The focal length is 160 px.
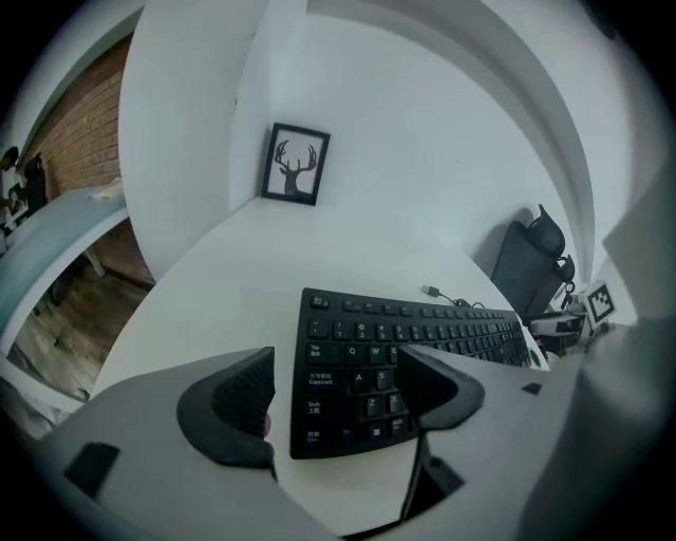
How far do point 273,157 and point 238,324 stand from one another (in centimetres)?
41.4

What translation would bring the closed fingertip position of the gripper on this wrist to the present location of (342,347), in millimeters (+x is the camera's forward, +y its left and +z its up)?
(2, 5, -5)

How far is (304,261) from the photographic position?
9.10 inches

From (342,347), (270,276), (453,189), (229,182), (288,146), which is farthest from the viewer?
(453,189)

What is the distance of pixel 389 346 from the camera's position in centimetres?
11.6

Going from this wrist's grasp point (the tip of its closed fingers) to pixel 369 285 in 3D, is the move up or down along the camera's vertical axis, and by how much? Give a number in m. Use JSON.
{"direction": "up", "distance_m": 0.029}

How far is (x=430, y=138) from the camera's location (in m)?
0.352

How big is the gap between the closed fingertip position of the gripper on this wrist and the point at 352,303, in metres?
0.033

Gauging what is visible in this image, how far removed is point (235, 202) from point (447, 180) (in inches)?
24.34

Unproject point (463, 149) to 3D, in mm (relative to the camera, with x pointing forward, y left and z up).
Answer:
(359, -397, 384)

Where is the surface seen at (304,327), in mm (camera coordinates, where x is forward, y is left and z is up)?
(117, 26, -44)

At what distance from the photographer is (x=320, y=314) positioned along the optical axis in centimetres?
12.5

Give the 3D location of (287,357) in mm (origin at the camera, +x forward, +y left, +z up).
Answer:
(124, 44, -76)

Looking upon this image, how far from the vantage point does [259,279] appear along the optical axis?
0.590 ft

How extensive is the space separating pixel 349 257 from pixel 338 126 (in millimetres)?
365

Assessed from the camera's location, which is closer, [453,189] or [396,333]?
[396,333]

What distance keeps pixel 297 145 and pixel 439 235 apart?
0.577 meters

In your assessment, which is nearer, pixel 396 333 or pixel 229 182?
pixel 396 333

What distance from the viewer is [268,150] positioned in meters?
0.336

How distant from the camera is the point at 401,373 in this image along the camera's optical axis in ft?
0.300

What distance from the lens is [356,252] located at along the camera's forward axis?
0.297 metres

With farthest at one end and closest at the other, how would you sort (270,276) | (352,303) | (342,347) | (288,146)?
(288,146) > (270,276) > (352,303) > (342,347)

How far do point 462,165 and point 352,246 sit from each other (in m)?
0.491

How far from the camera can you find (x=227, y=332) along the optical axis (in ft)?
0.400

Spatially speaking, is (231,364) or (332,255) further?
(332,255)

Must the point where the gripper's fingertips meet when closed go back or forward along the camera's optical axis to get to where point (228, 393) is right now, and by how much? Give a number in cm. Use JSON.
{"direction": "back", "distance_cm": 6.1}

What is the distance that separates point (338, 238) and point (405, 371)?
0.882ft
